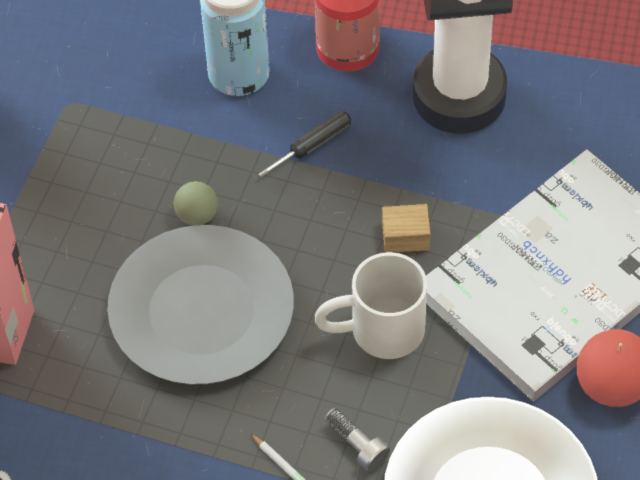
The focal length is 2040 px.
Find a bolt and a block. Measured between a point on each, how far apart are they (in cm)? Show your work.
Bolt: at (359, 441), depth ≈ 183.2 cm
Block: at (406, 228), depth ≈ 195.0 cm
Difference across the image ≈ 19.8 cm
Depth difference = 195.0 − 183.2 = 11.8 cm
Straight-line distance = √(difference across the image² + depth difference²) = √(19.8² + 11.8²) = 23.0 cm
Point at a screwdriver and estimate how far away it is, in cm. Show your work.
Pixel: (315, 138)
Edge pixels: (259, 175), (348, 116)
Size in the image = √((348 − 259)² + (175 − 116)²) = 107 px
Physical size ≈ 11.0 cm
Depth = focal length × physical size ÷ size in the image = 2040 × 11.0 ÷ 107 = 209.7 cm
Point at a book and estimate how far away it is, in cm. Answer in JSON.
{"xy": [546, 275], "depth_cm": 192.7}
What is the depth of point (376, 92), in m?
2.077
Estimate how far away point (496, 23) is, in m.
3.186
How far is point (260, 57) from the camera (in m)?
2.038
